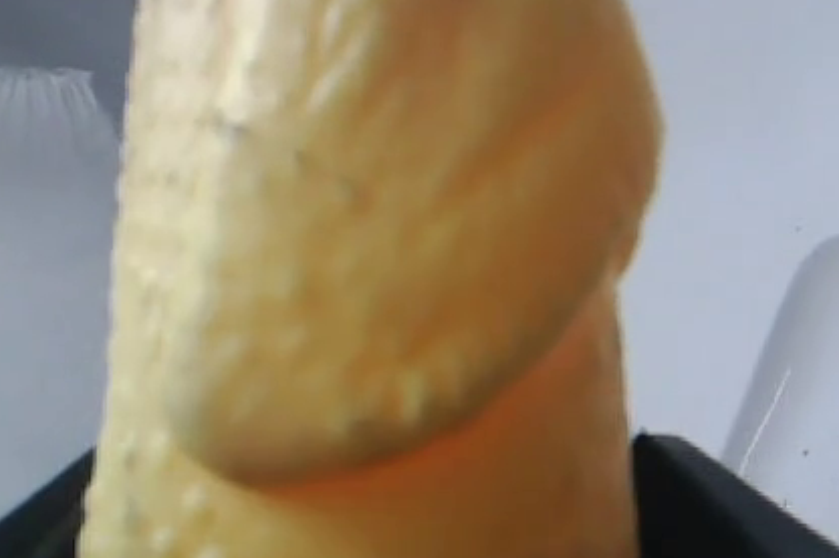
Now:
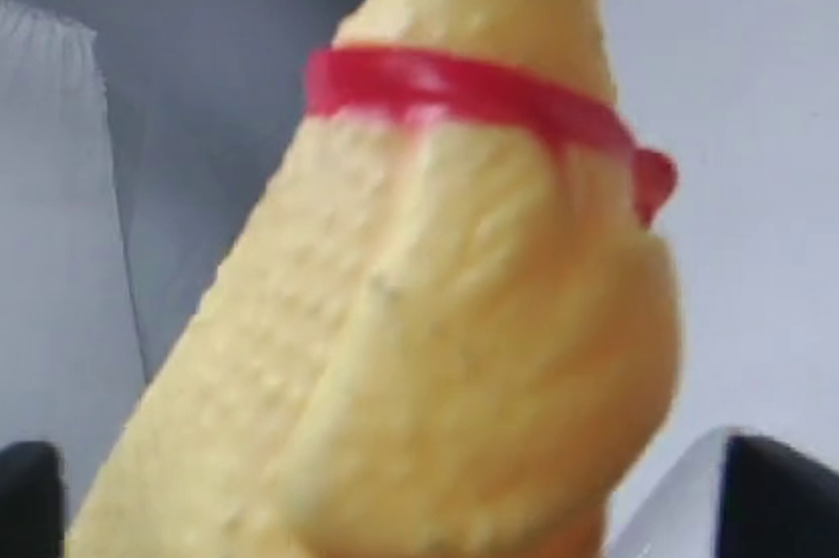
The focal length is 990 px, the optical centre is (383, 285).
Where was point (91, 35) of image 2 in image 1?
[86, 76]
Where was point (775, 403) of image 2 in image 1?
out of view
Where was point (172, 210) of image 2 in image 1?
hidden
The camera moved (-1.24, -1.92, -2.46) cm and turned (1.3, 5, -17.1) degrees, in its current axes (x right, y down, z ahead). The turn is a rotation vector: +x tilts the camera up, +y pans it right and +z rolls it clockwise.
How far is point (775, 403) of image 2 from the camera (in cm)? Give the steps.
Same point in image 1: out of view, so can't triangulate
Estimated depth: about 39.0 cm
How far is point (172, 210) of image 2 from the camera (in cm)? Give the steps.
Same point in image 1: hidden, so can't triangulate
Estimated depth: about 83.6 cm
